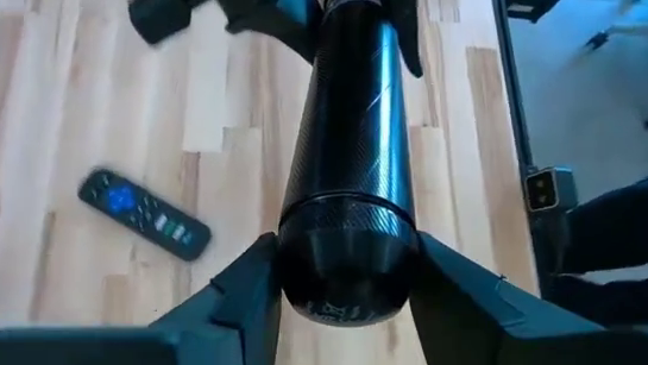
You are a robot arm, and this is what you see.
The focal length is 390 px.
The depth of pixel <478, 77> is 50.2 centimetres.
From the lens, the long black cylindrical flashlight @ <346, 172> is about 9.6 centimetres away.
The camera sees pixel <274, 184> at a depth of 41.6 centimetres.
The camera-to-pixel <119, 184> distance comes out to 38.3 centimetres.
